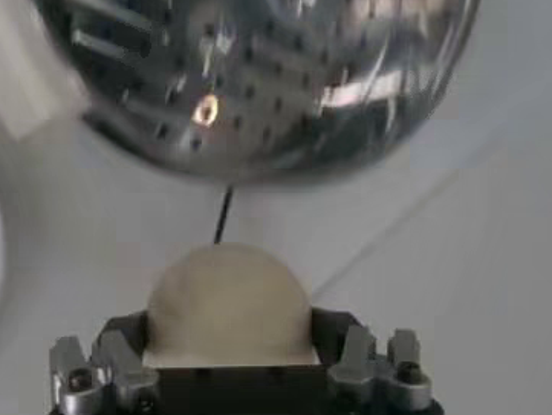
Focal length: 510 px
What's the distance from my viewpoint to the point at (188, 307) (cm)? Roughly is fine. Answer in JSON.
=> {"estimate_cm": 21}
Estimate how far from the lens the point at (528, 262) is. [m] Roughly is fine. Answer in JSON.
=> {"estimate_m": 0.77}
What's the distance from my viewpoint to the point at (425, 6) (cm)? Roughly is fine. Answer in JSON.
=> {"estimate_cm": 35}
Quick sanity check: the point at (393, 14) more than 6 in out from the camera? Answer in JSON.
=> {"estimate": true}
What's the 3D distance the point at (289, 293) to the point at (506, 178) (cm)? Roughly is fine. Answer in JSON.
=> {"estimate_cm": 59}
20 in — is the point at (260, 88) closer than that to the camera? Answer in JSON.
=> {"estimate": true}
